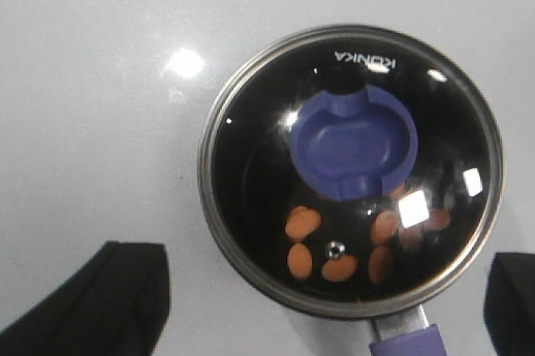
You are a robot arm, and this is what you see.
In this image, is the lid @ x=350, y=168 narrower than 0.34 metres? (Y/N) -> Y.
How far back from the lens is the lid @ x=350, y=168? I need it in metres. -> 0.242
